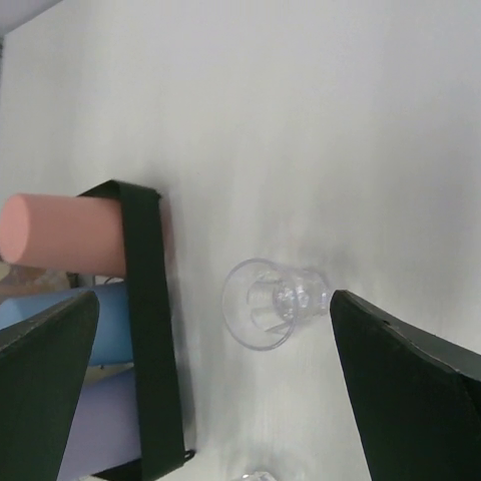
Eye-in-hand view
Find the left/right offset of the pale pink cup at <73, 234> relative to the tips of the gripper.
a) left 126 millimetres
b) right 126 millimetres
a
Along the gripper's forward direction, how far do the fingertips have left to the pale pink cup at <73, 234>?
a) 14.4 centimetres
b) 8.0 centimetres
a
